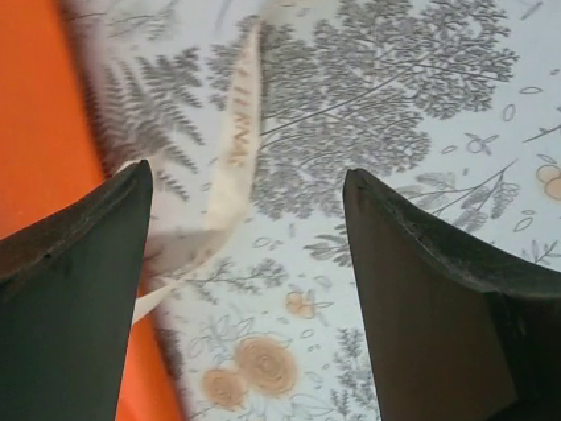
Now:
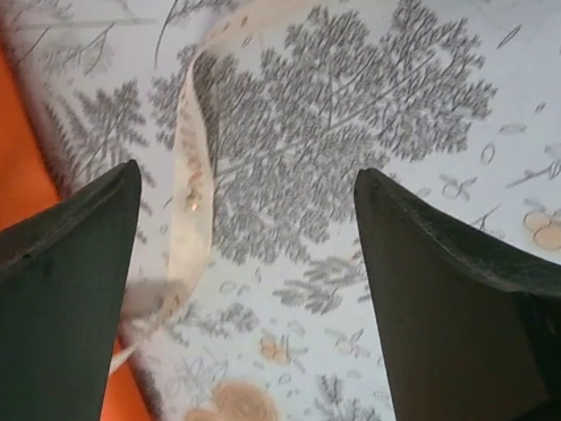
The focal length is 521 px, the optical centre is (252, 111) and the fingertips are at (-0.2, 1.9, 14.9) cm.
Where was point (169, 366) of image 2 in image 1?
[195, 325]
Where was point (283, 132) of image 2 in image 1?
[328, 94]
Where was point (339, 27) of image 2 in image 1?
[386, 1]
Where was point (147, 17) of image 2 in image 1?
out of view
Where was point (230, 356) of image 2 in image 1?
[256, 312]
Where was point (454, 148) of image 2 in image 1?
[480, 108]
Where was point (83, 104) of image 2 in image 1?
[143, 69]
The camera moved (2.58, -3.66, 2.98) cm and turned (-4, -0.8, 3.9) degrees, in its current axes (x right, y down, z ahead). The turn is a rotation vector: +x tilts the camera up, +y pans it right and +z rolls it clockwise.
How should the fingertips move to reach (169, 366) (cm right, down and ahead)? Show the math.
In image 1: (195, 325)
Lens distortion: small
With the camera's turn undone = (195, 325) rotated by (4, 0.8, -3.9) degrees = (217, 286)
Shift in y = 286 - 366 = -80 px
Pixels from centre = 286 - 111 = 175 px
Depth = (focal length * move down - pixels from centre * move ahead) / shift = (521 * (-3.66) - 175 * 2.98) / (-80) = (-1906.86 - 521.5) / (-80) = -2428.36 / (-80) = 30.4 cm
Right of the camera = (x - centre x) * depth / focal length = (169 - 252) * 30.4 / 521 = -4.8 cm
Down from the camera = (y - centre y) * depth / focal length = (366 - 111) * 30.4 / 521 = 14.9 cm
From the fingertips = (right, down, depth) - fingertips = (-4.8, 14.9, 30.4) - (-0.2, 1.9, 14.9) = (-4.6, 13.0, 15.5) cm
Between the fingers? no
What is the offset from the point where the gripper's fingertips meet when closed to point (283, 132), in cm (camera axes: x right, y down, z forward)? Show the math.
In image 1: (328, 94)
Lens distortion: small
With the camera's turn undone = (328, 94) rotated by (4, 0.8, -3.9) degrees = (333, 52)
Shift in y = 52 - 132 = -80 px
Pixels from centre = 52 - 111 = -59 px
Depth = (focal length * move down - pixels from centre * move ahead) / shift = (521 * (-3.66) - (-59) * 2.98) / (-80) = (-1906.86 - (-175.82)) / (-80) = -1731.04 / (-80) = 21.6 cm
Right of the camera = (x - centre x) * depth / focal length = (283 - 252) * 21.6 / 521 = 1.3 cm
Down from the camera = (y - centre y) * depth / focal length = (132 - 111) * 21.6 / 521 = 0.9 cm
From the fingertips = (right, down, depth) - fingertips = (1.3, 0.9, 21.6) - (-0.2, 1.9, 14.9) = (1.5, -1.0, 6.7) cm
Between the fingers? no
